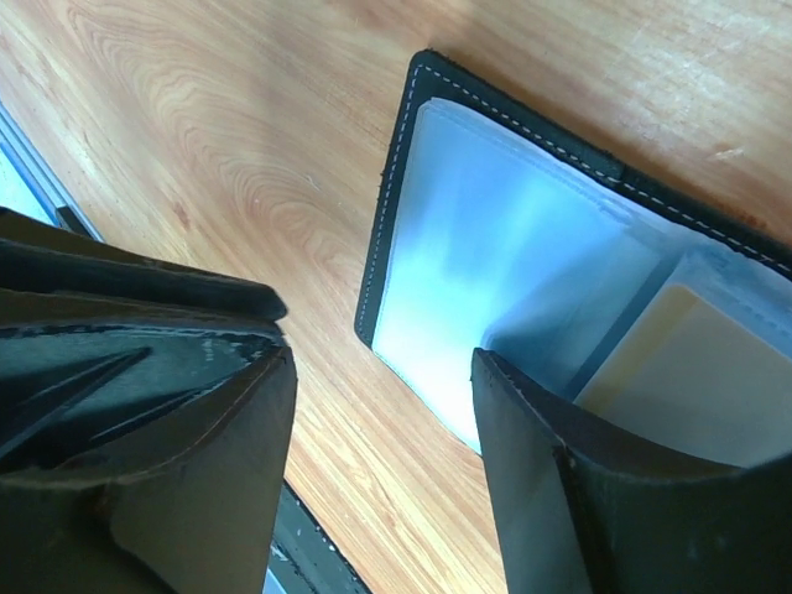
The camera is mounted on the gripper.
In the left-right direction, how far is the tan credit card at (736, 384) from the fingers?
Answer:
69 millimetres right
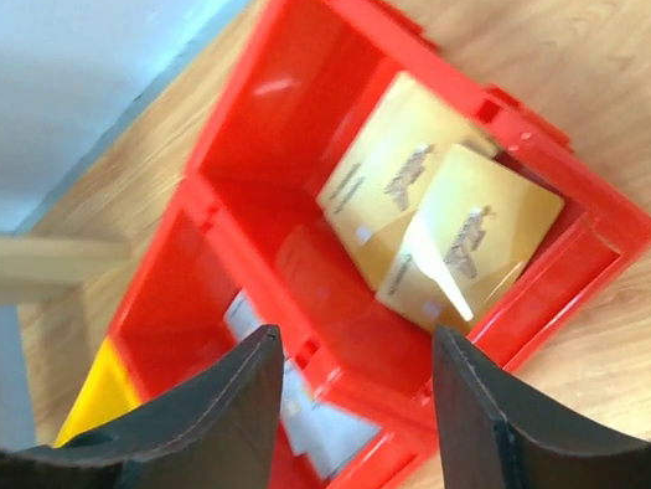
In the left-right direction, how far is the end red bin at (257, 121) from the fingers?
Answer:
44 millimetres left
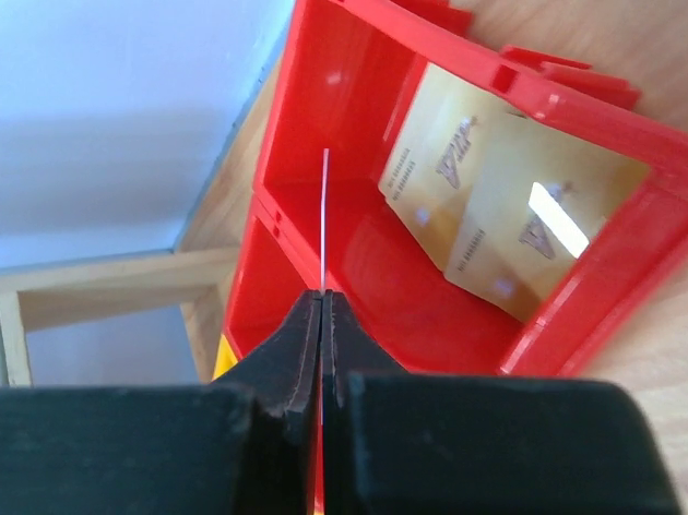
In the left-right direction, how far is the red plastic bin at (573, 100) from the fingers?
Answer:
74 millimetres right
